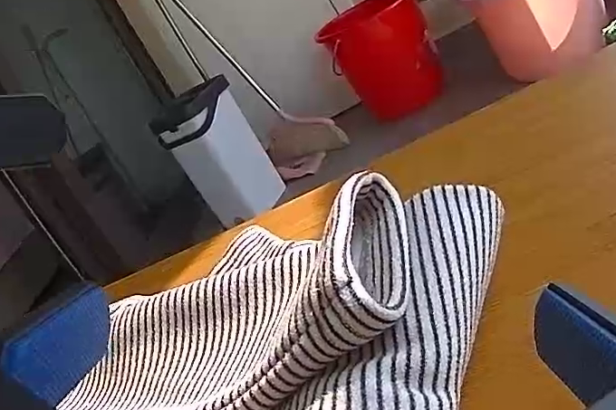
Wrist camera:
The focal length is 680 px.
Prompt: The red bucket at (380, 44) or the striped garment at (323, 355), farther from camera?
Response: The red bucket.

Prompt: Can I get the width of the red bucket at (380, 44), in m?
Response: About 0.275 m.

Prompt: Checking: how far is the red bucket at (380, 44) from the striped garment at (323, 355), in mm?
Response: About 1789 mm.

